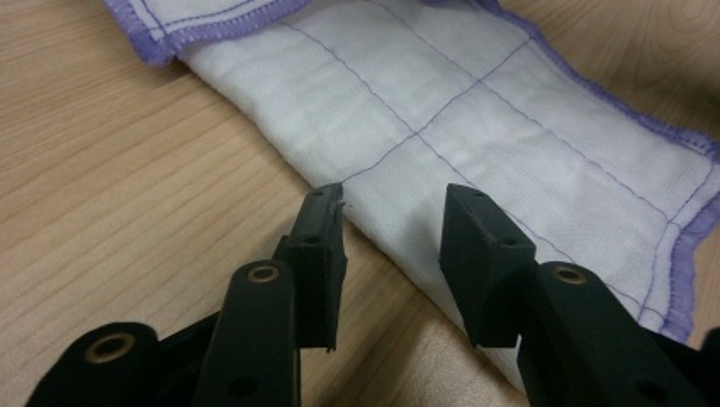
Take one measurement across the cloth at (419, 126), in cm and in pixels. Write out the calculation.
True size ≈ 17.2 cm
Edges: (267, 29), (692, 300)
Apparent size = √((692 - 267)² + (300 - 29)²) = 504 px
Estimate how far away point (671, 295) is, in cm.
11.4
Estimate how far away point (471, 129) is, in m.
0.145
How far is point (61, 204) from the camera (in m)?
0.107
